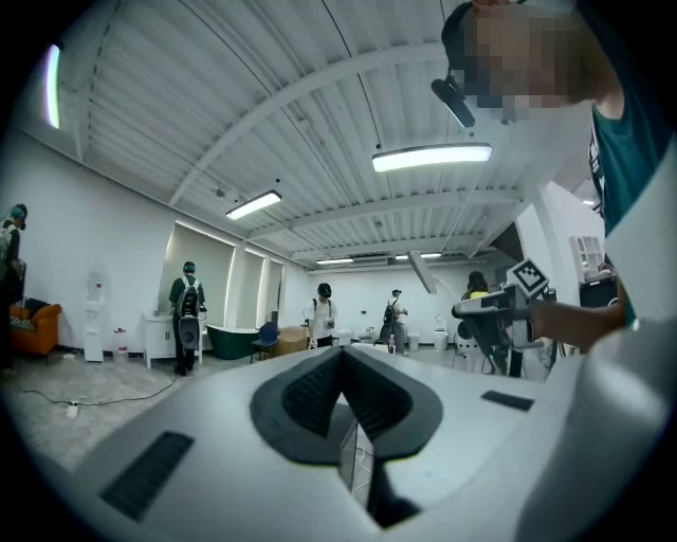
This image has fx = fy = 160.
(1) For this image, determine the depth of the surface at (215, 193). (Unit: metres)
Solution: The camera is 1.601 m from the surface at (215, 193).
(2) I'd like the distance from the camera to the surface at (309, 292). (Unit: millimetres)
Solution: I'd say 5374 mm.
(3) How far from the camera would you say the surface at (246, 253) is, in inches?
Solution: Maybe 147.8 in.
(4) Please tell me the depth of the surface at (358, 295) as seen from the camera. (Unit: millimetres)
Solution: The depth is 4990 mm.
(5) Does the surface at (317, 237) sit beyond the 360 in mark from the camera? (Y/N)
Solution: N
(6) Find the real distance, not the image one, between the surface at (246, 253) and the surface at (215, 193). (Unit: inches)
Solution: Straight line: 93.0 in.
